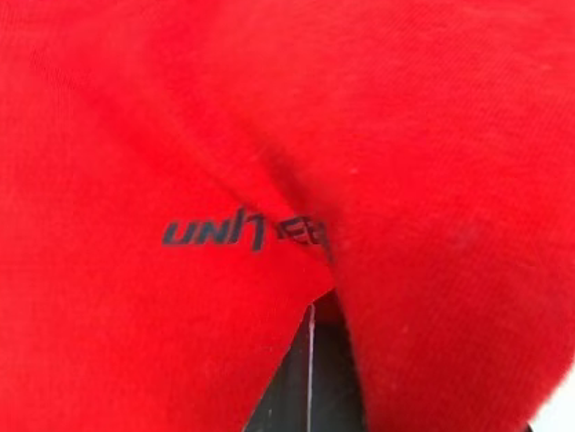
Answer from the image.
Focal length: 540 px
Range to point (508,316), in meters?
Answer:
Maybe 0.055 m.
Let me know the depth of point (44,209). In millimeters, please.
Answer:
About 128 mm.
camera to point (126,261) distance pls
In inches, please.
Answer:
Close to 4.6 in.
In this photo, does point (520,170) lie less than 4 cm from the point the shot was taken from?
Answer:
No
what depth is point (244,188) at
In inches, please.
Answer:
Approximately 4.2 in.
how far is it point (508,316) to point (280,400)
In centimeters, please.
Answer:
It comes to 2.7 cm.
